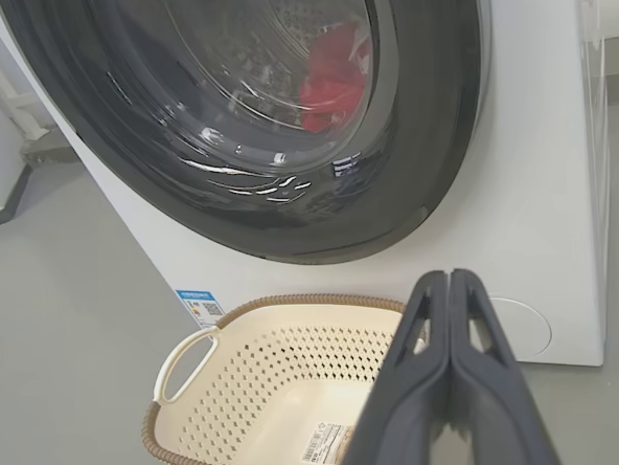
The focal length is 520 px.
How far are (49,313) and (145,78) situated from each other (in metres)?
0.744

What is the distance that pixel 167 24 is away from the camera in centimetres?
54.5

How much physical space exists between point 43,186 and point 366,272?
1.620 meters

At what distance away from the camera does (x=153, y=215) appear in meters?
0.664

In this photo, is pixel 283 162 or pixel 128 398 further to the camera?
pixel 128 398

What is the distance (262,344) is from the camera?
66.9cm

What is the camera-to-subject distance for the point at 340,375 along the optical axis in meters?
0.661

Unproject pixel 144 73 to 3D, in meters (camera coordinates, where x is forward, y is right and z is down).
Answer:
(0.544, -0.159, -0.157)

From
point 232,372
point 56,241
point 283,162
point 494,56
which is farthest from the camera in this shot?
point 56,241

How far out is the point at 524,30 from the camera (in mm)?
329

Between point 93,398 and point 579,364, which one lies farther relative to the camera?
point 93,398

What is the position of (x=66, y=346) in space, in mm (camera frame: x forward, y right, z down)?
(1008, -410, 194)

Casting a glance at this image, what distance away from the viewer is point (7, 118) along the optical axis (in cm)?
185.9

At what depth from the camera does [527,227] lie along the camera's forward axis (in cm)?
43.2

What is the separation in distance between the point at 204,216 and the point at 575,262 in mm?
373

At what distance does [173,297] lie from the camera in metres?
1.002

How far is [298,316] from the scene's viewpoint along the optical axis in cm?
64.3

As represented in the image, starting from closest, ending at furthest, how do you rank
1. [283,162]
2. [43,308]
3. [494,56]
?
1. [494,56]
2. [283,162]
3. [43,308]

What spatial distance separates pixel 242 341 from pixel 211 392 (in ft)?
0.209

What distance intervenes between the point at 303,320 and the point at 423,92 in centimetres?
37.0

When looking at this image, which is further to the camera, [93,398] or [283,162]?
[93,398]

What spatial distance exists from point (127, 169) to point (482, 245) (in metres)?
0.372

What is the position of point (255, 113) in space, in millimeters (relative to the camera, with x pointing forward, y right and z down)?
(580, -58, -129)
